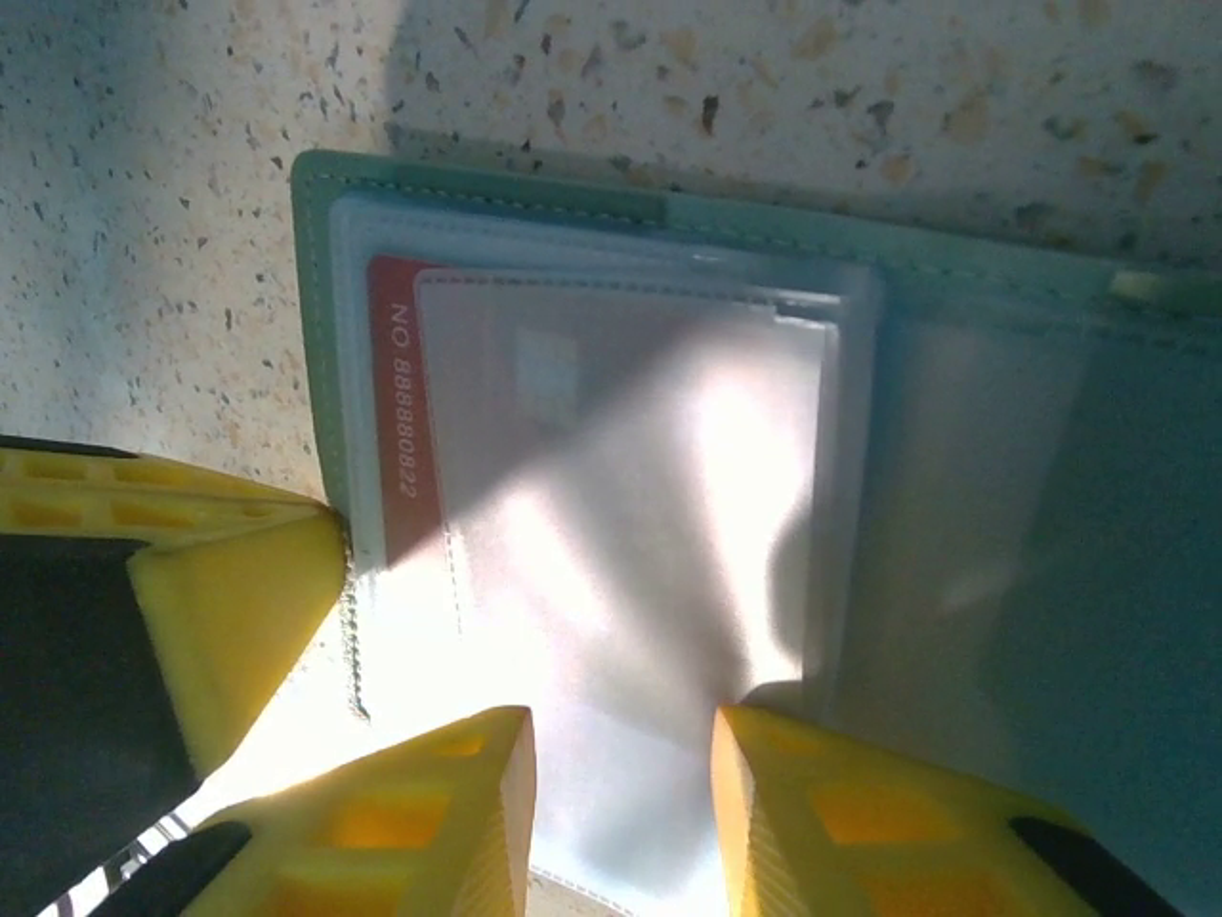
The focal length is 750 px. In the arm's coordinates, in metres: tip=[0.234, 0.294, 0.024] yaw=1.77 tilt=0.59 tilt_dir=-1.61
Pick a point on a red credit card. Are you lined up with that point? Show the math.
Red credit card: at (398, 430)
Spot straight below the gripper: (652, 715)
Offset right in the picture ≈ -0.041 m
Offset up in the picture ≈ 0.034 m
Picture right, in the arm's axes = (cos(yaw), sin(yaw)) = (cos(1.77), sin(1.77)) = (-0.198, 0.980)
Picture up, in the arm's axes = (-sin(yaw), cos(yaw)) = (-0.980, -0.198)
Move = offset right × picture right + offset up × picture up = -0.041 × (-0.198, 0.980) + 0.034 × (-0.980, -0.198) = (-0.025, -0.047) m
Target = tip + move = (0.234, 0.294) + (-0.025, -0.047) = (0.209, 0.247) m
Length of the move = √((-0.025)² + (-0.047)²) = 0.053 m
Lined up (within 0.02 m)? 0.053 ≥ 0.02, so no
